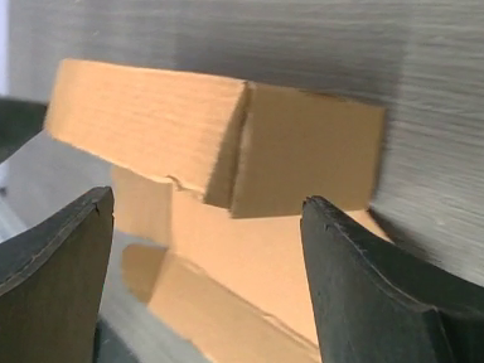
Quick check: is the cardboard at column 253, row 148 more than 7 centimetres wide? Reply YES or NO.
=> NO
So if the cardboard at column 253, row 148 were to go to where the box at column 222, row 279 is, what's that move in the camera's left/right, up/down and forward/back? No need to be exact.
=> Left 1 centimetre, then down 9 centimetres, then forward 16 centimetres
